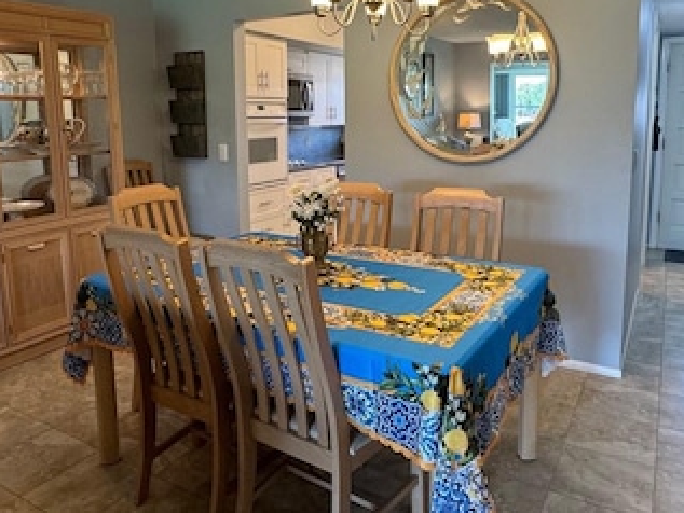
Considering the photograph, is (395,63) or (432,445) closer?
(432,445)

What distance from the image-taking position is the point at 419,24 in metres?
3.14

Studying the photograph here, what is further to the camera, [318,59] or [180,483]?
[318,59]

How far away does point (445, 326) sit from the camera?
171 centimetres

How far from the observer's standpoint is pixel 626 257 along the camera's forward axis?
2923 millimetres

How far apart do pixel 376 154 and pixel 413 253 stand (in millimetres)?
1178

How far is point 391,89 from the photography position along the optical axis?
3275 mm

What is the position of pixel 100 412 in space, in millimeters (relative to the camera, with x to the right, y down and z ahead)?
(-951, 597, 2352)

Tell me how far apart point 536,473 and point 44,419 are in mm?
2166

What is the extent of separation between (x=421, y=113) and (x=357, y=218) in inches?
36.1

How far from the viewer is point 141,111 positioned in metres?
4.25

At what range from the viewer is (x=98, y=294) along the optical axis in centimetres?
217

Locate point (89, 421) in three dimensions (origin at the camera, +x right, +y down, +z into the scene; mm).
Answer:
(-1156, 734, 2742)

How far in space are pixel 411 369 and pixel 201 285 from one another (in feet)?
2.70

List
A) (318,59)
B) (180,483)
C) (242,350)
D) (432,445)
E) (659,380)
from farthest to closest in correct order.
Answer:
(318,59)
(659,380)
(180,483)
(242,350)
(432,445)

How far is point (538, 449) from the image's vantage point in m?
2.47

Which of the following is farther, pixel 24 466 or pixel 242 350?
pixel 24 466

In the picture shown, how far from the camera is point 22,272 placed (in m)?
3.24

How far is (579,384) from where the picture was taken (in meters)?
3.00

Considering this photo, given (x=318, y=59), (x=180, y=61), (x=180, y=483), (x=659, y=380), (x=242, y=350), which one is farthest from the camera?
(x=318, y=59)

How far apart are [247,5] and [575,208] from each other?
8.20 feet

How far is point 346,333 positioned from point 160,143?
3.34 metres

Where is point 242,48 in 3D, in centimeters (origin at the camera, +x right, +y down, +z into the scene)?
(-71, -151, 395)
